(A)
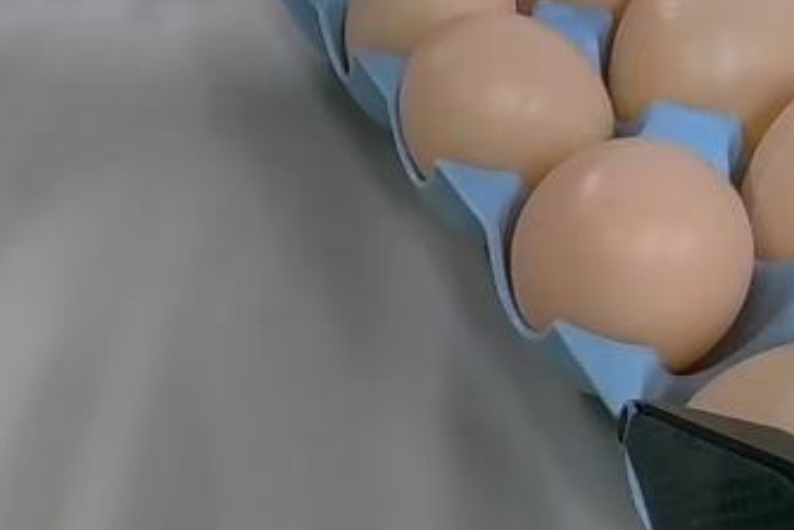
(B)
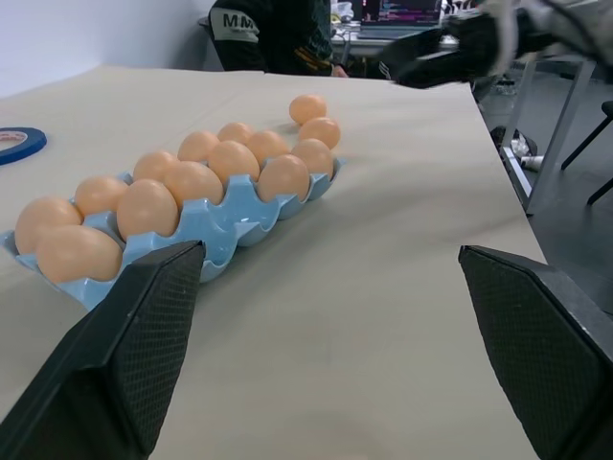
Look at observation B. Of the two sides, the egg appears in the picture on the left.
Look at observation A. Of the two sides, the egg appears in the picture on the right.
